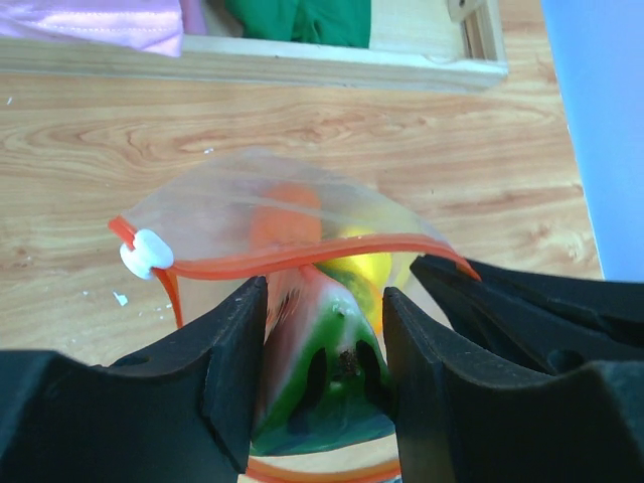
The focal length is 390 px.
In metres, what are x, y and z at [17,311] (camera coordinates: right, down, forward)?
(-0.253, 0.054, 0.315)

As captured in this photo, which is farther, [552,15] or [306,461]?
[552,15]

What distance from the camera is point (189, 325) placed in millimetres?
100

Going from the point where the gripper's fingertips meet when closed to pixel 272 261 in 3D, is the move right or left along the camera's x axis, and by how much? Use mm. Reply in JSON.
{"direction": "left", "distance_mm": 20}

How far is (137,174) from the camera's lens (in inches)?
14.15

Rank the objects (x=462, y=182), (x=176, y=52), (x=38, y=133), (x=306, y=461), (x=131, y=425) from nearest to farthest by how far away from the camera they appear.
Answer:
(x=131, y=425)
(x=176, y=52)
(x=38, y=133)
(x=306, y=461)
(x=462, y=182)

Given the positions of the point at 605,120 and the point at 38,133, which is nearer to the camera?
the point at 38,133

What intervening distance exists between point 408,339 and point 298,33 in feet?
1.263

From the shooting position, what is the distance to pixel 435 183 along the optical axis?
1.574ft

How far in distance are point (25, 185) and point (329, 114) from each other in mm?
295

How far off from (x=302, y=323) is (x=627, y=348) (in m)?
0.094

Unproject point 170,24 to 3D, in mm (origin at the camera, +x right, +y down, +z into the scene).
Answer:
(-73, -102, 180)

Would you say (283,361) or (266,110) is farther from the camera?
(266,110)

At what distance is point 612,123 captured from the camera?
57.4cm

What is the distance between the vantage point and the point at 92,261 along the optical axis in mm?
339

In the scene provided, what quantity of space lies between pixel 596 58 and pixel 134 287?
69.5 centimetres

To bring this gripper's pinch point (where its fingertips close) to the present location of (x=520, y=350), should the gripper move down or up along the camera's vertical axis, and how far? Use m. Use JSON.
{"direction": "down", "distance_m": 0.020}

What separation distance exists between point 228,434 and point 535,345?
0.097m

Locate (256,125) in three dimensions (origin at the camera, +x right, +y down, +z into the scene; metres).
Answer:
(-0.074, -0.124, 0.405)

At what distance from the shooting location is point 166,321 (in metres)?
0.355

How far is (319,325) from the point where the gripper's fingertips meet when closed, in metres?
0.040

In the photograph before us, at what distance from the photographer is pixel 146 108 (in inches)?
14.48

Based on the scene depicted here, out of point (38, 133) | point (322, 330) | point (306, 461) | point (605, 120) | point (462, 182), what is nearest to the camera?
point (322, 330)

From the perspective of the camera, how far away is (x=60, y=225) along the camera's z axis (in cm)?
33.3

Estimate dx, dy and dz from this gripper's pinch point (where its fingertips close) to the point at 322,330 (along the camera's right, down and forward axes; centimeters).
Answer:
(-0.1, 0.5, -4.0)

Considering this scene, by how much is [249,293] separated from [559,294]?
105mm

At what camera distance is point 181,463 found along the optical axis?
2.69 inches
